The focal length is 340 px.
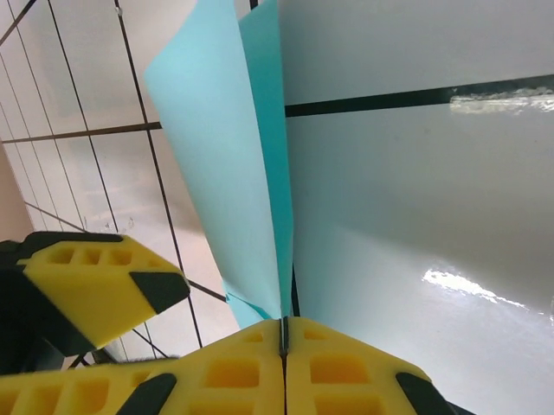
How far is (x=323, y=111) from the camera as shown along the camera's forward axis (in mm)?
112

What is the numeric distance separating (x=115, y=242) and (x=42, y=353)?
0.06 m

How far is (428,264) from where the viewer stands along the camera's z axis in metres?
0.10

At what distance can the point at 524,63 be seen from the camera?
0.07m

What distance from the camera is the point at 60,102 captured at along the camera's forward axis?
286mm

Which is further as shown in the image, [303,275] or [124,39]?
[124,39]

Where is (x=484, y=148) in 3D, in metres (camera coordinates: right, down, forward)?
(0.051, -0.015, 0.083)

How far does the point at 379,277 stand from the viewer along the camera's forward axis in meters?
0.12

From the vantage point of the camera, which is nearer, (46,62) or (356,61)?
(356,61)

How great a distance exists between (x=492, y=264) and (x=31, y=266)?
0.16 metres

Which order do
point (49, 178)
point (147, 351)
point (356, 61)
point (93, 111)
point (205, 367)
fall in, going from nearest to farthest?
point (205, 367) → point (356, 61) → point (93, 111) → point (147, 351) → point (49, 178)

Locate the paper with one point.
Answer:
(229, 156)

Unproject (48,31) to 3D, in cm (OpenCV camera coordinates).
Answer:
(-17.1, -13.5, 25.4)

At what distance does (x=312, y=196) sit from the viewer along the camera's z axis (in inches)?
4.99

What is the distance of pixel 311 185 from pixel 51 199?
0.42 meters

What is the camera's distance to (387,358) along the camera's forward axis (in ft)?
0.22

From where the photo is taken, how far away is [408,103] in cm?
9.2

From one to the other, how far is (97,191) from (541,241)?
1.001 feet
